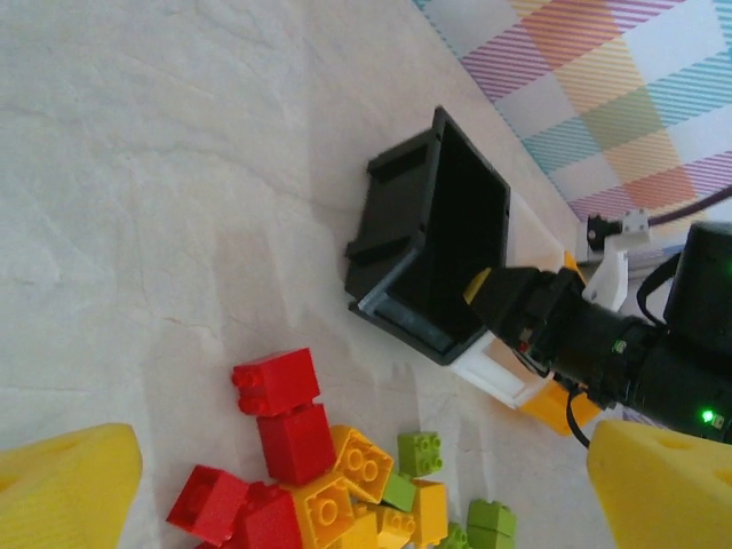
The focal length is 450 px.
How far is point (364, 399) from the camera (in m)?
0.35
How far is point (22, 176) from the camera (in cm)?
22.2
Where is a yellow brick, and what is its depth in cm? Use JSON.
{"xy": [364, 463], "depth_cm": 30.2}
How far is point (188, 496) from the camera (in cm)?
24.0
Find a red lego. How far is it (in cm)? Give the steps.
Location: (276, 383)
Endpoints: (240, 394), (314, 374)
Span in the image = sqrt((314 - 240)^2 + (394 - 374)^2) = 77 px
Physical span: about 4.6 cm
Distance from the camera = focal length * physical span / span in the image = 450 * 4.6 / 77 = 26.9 cm
